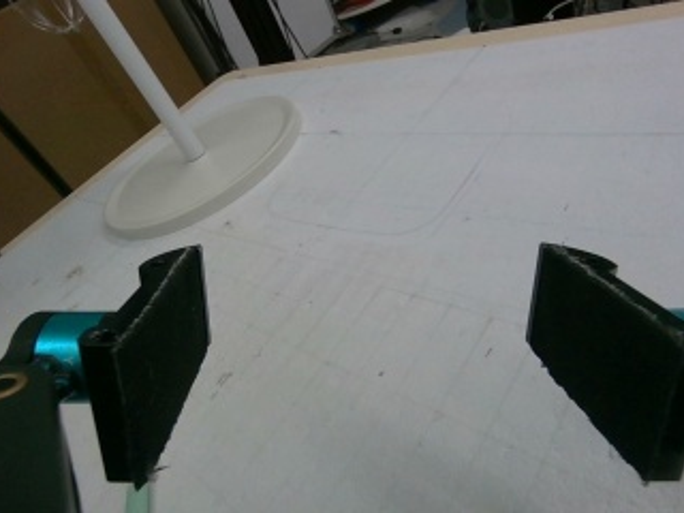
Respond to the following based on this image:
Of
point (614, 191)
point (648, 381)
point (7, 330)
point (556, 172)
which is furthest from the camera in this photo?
point (7, 330)

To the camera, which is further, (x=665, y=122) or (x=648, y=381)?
(x=665, y=122)

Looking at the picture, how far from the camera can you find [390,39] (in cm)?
239.5

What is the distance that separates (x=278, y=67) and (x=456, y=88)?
1.018ft

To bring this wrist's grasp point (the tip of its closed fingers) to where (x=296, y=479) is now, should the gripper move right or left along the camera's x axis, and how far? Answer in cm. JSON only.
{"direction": "left", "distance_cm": 2.1}

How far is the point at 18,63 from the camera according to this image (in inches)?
61.91

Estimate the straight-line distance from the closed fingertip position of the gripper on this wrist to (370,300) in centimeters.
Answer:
12.0

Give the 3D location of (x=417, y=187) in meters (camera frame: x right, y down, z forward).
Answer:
(0.046, -0.042, 0.285)

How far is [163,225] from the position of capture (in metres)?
0.369

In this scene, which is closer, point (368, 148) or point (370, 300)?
point (370, 300)

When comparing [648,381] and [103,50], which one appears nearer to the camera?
[648,381]

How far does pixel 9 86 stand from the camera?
1.570 m

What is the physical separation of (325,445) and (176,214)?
24.9 centimetres

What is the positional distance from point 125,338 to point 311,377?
0.154 m

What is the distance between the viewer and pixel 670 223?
0.198 metres

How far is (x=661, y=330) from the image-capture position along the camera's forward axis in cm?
6.8

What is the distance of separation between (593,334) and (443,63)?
36.5 centimetres

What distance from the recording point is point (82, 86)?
1.719 meters

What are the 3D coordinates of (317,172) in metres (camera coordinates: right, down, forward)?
(-0.019, -0.064, 0.350)

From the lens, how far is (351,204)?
30.0 centimetres

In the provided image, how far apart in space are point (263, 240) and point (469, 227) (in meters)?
0.136

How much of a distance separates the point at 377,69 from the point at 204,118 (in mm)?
202

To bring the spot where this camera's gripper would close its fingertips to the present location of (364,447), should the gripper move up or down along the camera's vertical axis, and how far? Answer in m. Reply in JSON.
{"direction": "down", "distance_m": 0.067}

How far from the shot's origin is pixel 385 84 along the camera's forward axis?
1.362 ft

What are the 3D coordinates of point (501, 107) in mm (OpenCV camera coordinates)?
(105, -99, 313)

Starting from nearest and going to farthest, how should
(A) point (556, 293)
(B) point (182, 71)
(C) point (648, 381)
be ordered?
(C) point (648, 381), (A) point (556, 293), (B) point (182, 71)

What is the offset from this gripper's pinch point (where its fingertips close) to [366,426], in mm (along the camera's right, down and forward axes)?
(6, 60, 70)
